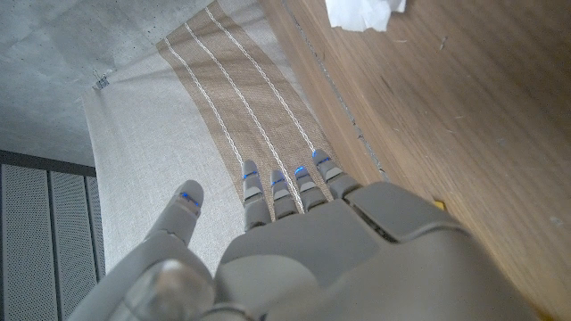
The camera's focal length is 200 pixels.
At what distance from the camera does the tissue paper at pixel [360, 13] appear?
7.0 in

the spot at [90, 162] vs the spot at [475, 193], which is further away
The spot at [90, 162]

Please determine how far apart the tissue paper at pixel [360, 13] and the spot at [475, 193] are.
6.5 in

